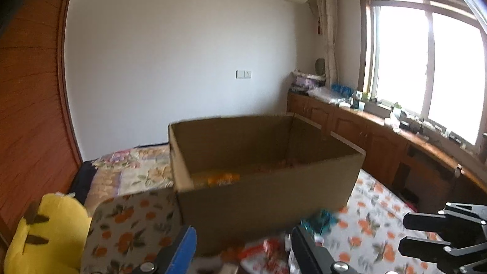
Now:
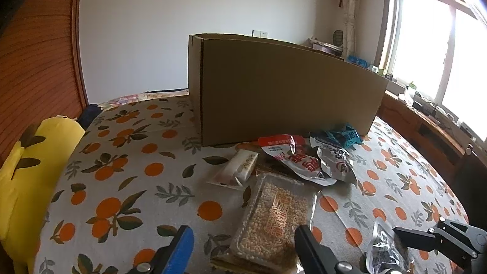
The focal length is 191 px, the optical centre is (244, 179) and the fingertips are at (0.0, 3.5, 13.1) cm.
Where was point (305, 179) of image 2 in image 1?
out of view
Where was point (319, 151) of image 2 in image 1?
[290, 257]
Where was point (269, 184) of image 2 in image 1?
out of view
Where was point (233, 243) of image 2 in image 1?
out of view
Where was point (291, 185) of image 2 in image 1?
out of view
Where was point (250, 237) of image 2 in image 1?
out of view
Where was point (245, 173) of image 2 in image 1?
out of view
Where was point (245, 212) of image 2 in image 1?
out of view
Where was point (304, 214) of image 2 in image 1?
out of view
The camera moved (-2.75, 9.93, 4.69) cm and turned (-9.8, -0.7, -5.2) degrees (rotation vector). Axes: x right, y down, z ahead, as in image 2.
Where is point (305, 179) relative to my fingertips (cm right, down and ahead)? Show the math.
Same point in image 1: out of view, so can't triangulate
Estimated depth ≈ 17.0 cm
Right of the camera ≈ 5.6 cm
Down from the camera ≈ -0.1 cm
Offset = (right, down, depth) - fingertips = (5.6, -0.1, 17.0) - (0.0, 3.5, 13.1) = (5.6, -3.6, 3.9) cm
Would the fingertips close on that exact spot? no
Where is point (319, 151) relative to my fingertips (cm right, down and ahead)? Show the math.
Same point in image 1: (290, 257)
Lens distortion: too large to triangulate
Estimated depth ≈ 20.5 cm
Right of the camera ≈ 8.7 cm
Down from the camera ≈ -3.2 cm
Offset = (right, down, depth) - fingertips = (8.7, -3.2, 20.5) - (0.0, 3.5, 13.1) = (8.7, -6.7, 7.4) cm
Would the fingertips close on that exact spot? no
